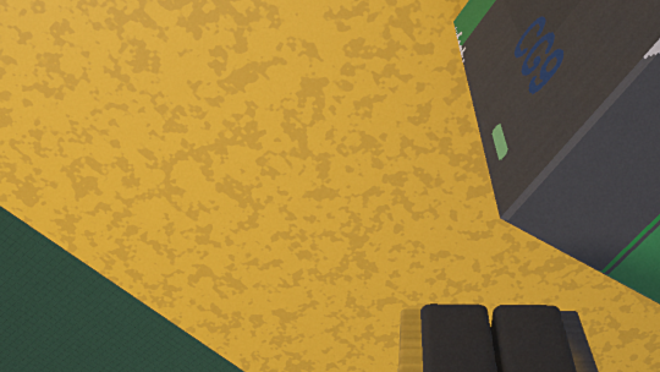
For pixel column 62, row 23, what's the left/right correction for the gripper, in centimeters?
From here, 9.8 centimeters left.
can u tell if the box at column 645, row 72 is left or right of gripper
Should be right.
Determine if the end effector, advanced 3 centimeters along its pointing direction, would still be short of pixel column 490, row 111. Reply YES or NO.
YES
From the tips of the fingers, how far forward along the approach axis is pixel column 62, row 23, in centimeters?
Pixel column 62, row 23: 9.7 centimeters.
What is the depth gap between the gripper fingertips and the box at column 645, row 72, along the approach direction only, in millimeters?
About 15 millimeters along the axis.
